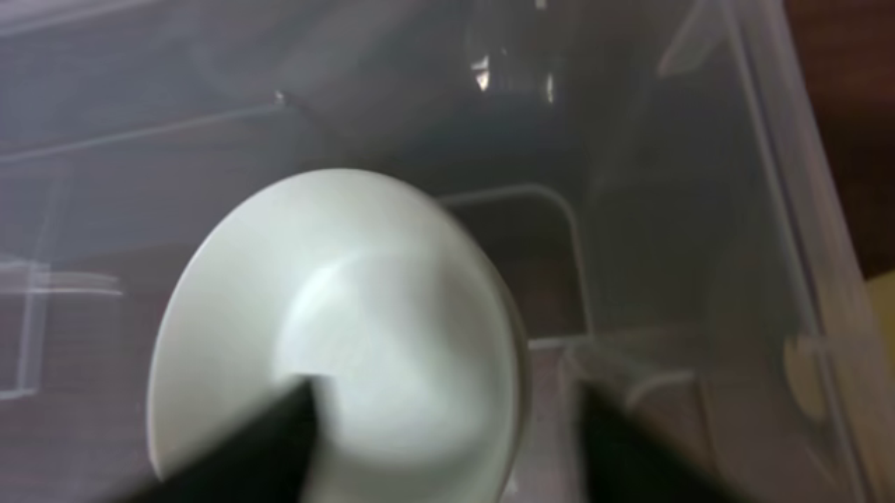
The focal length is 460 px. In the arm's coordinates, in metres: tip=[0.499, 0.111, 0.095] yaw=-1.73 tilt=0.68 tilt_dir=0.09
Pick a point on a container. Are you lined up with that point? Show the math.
Container: pixel (597, 119)
Spot straight below the gripper: (466, 400)
Offset right in the image ≈ 0.052 m
Offset up in the image ≈ 0.121 m
Image right, in the arm's axes = (cos(yaw), sin(yaw)) = (cos(-1.73), sin(-1.73)) = (-0.159, -0.987)
Image up, in the arm's axes = (-sin(yaw), cos(yaw)) = (0.987, -0.159)
Move = offset right × image right + offset up × image up = 0.052 × (-0.159, -0.987) + 0.121 × (0.987, -0.159) = (0.111, -0.071) m
New position = tip + move = (0.499, 0.111) + (0.111, -0.071) = (0.610, 0.040) m
Distance to move = √(0.111² + (-0.071)²) = 0.132 m
Lined up (within 0.02 m)? 0.132 ≥ 0.02, so no
